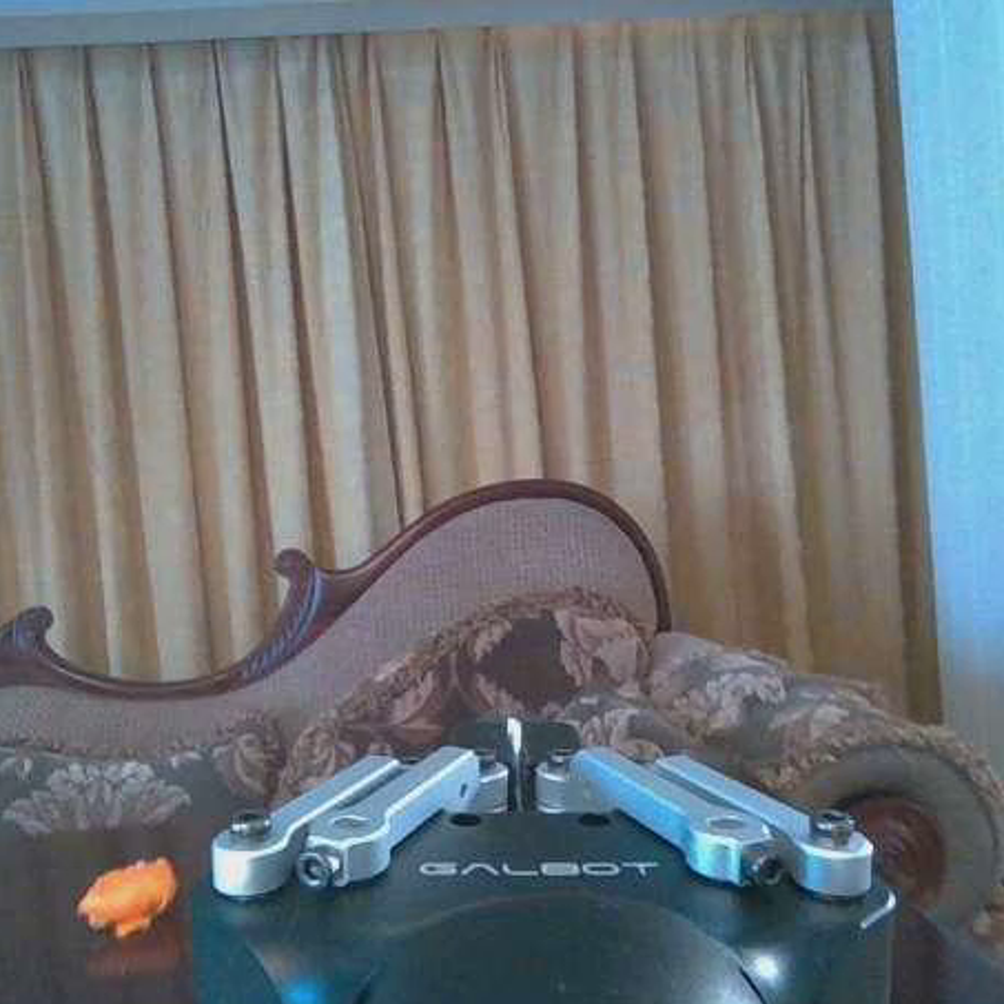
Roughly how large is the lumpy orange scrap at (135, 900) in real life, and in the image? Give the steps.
Actual span ≈ 4.2 cm
Edge pixels: (106, 871), (154, 919)
Span in pixels = √((154 − 106)² + (919 − 871)²) = 68 px
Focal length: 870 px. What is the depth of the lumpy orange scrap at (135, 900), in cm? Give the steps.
Depth = focal length × actual span / span in pixels = 870 × 4.2 / 68 = 53.7 cm
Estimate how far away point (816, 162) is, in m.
2.504
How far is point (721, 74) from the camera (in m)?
2.469
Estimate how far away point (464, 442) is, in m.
2.478
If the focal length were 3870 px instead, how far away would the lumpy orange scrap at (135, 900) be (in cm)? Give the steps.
Depth = focal length × actual span / span in pixels = 3870 × 4.2 / 68 = 239.0 cm
